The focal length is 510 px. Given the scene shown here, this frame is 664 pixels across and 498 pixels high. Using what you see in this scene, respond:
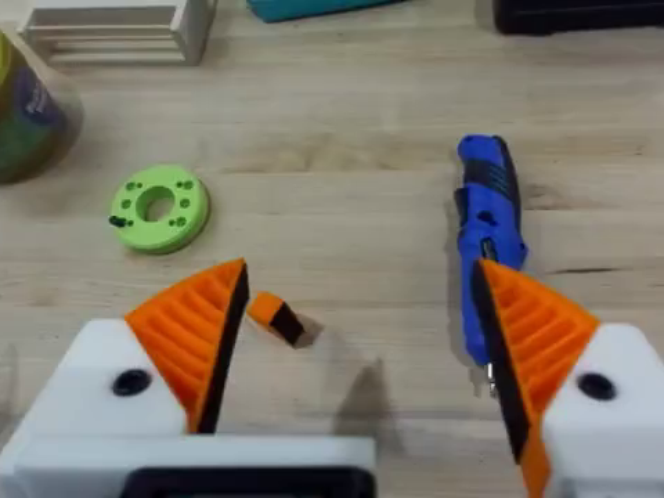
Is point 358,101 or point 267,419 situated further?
point 358,101

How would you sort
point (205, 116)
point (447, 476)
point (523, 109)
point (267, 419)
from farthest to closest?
point (205, 116), point (523, 109), point (267, 419), point (447, 476)

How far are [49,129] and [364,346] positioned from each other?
1.269 feet

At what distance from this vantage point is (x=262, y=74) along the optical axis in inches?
21.63

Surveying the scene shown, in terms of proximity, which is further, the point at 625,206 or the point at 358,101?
the point at 358,101

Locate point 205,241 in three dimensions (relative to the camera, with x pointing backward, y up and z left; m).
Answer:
(-0.479, 0.007, 0.118)

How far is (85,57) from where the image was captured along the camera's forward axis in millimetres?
580

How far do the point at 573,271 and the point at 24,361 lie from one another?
48.2 cm

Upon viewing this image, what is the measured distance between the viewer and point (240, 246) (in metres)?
0.472

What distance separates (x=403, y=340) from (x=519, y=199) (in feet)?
0.512

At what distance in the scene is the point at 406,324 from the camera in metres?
0.423

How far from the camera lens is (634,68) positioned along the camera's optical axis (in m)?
0.490

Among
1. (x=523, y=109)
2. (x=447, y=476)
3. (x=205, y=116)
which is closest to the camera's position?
(x=447, y=476)

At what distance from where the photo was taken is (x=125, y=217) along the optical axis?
1.561ft

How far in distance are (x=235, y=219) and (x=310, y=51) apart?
211 mm

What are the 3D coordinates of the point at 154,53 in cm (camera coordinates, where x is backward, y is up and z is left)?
(-56.8, 21.9, 19.8)

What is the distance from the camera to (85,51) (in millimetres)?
577

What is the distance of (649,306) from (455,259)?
159 mm

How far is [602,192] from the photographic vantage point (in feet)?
1.457

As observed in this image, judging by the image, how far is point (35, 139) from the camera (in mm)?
510

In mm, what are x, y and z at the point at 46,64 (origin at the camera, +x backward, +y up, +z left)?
(-593, 214, 329)

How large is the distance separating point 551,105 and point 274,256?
306 millimetres

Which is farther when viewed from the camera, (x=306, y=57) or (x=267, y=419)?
(x=306, y=57)
